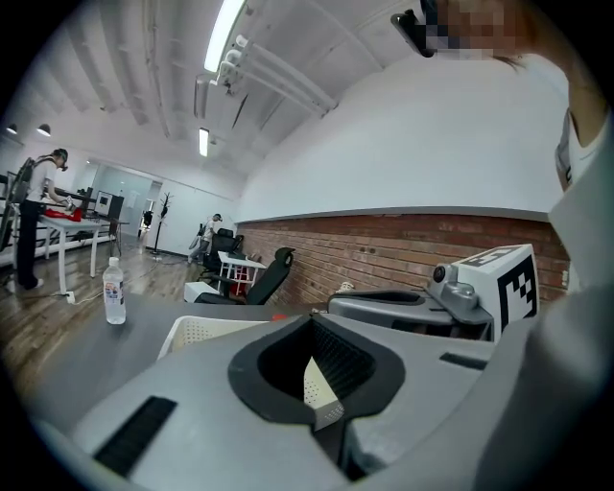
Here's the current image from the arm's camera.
How far back from the lens is the box @ <207, 332>?
Options: 57.9 cm | 27.9 cm
Answer:
27.9 cm
How much more depth does the spot at pixel <245, 260> have than the spot at pixel <343, 246>?
Options: 98.8 cm | 177.5 cm
Answer:
98.8 cm
How far into the scene is the spot at pixel <332, 226>, counting from the camera?
Options: 68.8 cm | 117.9 cm
Answer:
117.9 cm
distance from the box @ <207, 332> to the spot at pixel <271, 222>?
Options: 206.1 cm | 290.8 cm | 410.4 cm
Answer:
206.1 cm
Let me know the depth of the spot at pixel <385, 283>.
Options: 36.0 cm | 75.6 cm
Answer:
75.6 cm
Not the pixel distance, the real one: how far is the spot at pixel <316, 299> from the spot at pixel <385, 283>?
Options: 93.8 cm | 244.1 cm | 58.1 cm | 151.3 cm
Answer:
58.1 cm
What's the range from the camera to the spot at pixel <316, 299>?
Options: 184.4 cm | 113.7 cm
Answer:
113.7 cm
Measure the spot at pixel <211, 324> to the spot at pixel <343, 246>, straight line.
Options: 409.6 cm | 194.6 cm | 92.4 cm
Answer:
92.4 cm
